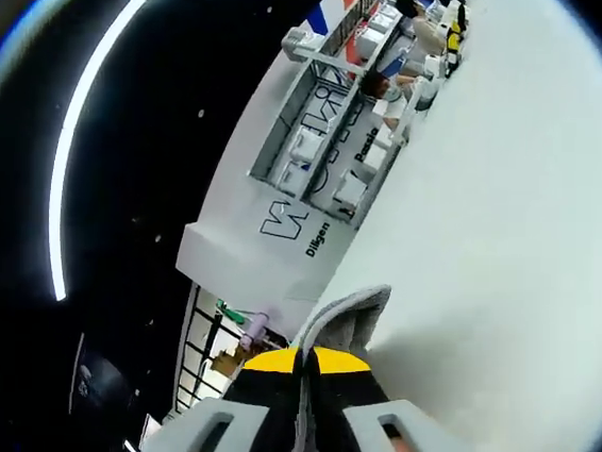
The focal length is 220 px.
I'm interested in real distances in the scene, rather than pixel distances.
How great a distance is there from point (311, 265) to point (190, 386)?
15.833ft

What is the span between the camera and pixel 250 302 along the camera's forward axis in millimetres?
2705

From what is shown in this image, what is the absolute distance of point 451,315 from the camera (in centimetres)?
14.8

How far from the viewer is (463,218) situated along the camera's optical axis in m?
0.200

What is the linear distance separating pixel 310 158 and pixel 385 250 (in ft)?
5.371

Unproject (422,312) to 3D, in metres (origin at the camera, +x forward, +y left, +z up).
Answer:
(0.195, -0.126, -0.087)

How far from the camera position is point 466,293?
0.470 ft

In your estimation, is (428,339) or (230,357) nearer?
(428,339)

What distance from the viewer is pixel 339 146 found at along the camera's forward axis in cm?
247.9

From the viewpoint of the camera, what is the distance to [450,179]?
273 millimetres

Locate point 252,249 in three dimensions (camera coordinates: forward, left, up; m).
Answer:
(2.746, 0.603, -0.288)

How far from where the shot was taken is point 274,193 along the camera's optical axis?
8.823 ft

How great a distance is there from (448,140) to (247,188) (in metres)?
2.616

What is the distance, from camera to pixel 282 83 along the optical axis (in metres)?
2.493

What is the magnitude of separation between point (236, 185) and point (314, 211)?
104.8cm

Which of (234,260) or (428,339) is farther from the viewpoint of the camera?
(234,260)

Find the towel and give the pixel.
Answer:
[352, 316]
